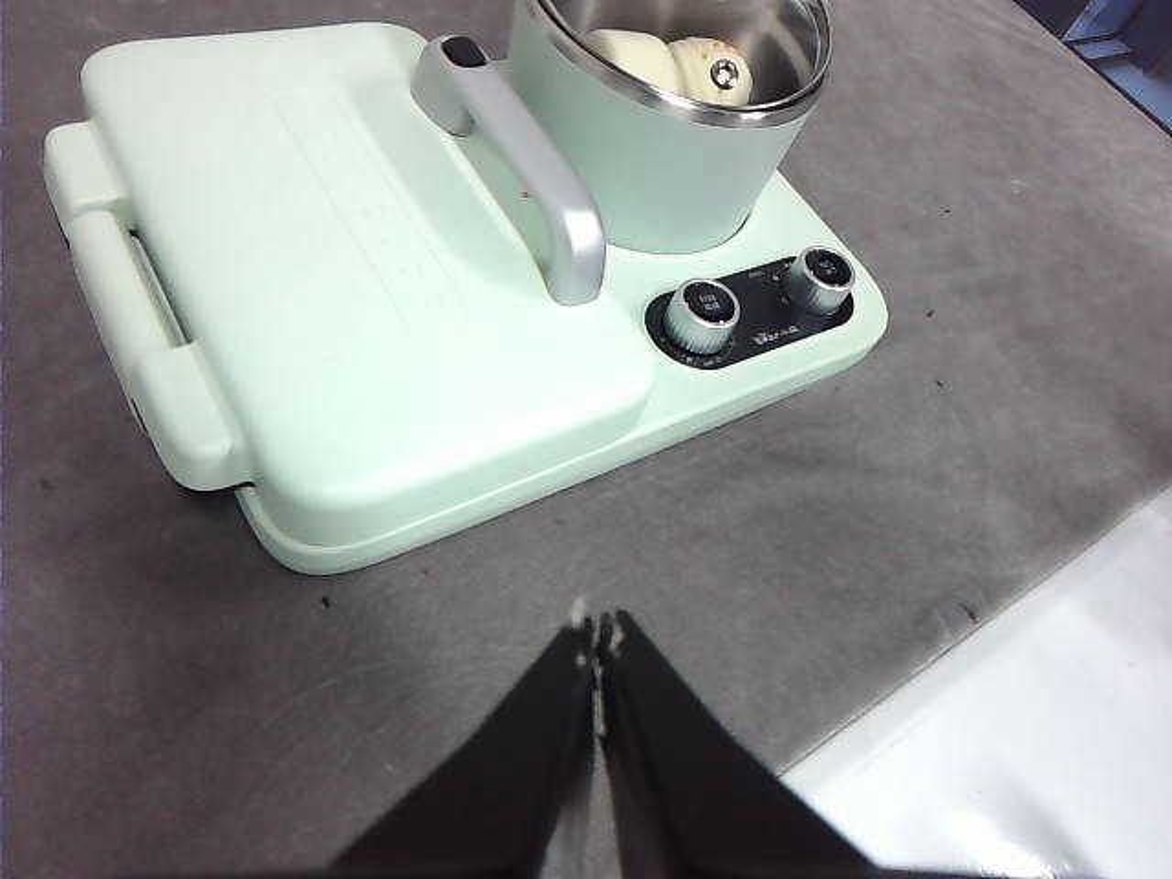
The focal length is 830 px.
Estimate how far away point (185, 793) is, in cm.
29.5
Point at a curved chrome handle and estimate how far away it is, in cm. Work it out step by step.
Pixel: (466, 96)
Opposite edges: (430, 42), (600, 287)
Size in the image = sqrt((600 - 430)**2 + (287 - 42)**2) = 298 px
Real size ~ 13.4 cm
Depth = focal length * real size / size in the image = 830 * 13.4 / 298 = 37.3 cm
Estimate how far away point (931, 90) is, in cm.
74.2
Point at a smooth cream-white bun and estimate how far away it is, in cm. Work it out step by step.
Pixel: (636, 54)
Opposite edges: (594, 31), (676, 72)
Size in the image = sqrt((676 - 594)**2 + (72 - 31)**2) = 92 px
Real size ~ 4.4 cm
Depth = focal length * real size / size in the image = 830 * 4.4 / 92 = 39.7 cm
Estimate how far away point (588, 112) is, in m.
0.375
